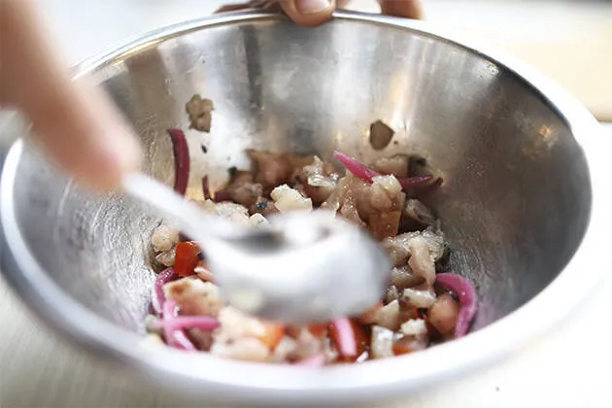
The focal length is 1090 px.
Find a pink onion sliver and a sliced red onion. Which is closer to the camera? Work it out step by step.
Pink onion sliver: pixel (187, 323), depth ≈ 39.9 cm
Sliced red onion: pixel (372, 174), depth ≈ 47.1 cm
Depths: 39.9 < 47.1
Closer: pink onion sliver
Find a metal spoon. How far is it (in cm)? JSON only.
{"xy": [281, 259], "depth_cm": 38.0}
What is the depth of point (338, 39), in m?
0.49
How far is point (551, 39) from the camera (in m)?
0.63
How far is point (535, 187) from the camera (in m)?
0.42
